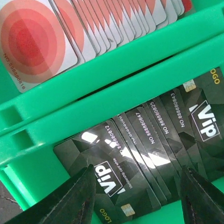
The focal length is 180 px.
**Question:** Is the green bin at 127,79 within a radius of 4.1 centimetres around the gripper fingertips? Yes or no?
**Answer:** No

